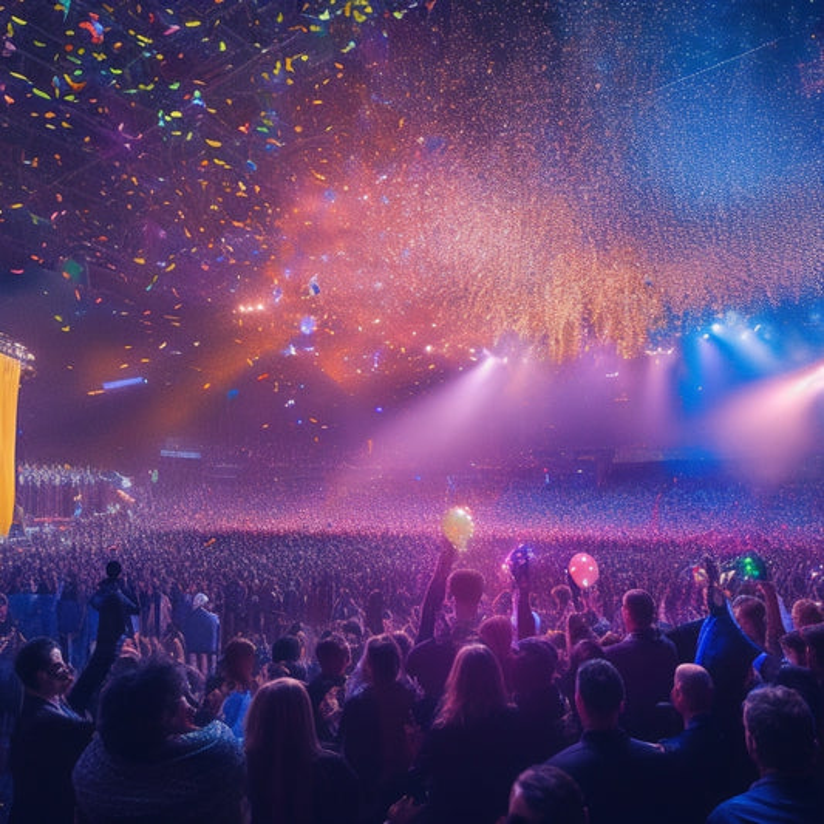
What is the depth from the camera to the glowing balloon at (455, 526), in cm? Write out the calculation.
Edges: (458, 506), (458, 552)
True size parallel to the image plane ≈ 27.6 cm
Apparent size = 552 - 506 = 46 px
Focal length ≈ 650 px
Distance = focal length × true size / apparent size = 650 × 27.6 / 46 = 390.0 cm
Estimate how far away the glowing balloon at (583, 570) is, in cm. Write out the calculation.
Edges: (583, 552), (583, 590)
True size parallel to the image plane ≈ 34.7 cm
Apparent size = 590 - 552 = 38 px
Distance = focal length × true size / apparent size = 650 × 34.7 / 38 = 593.6 cm
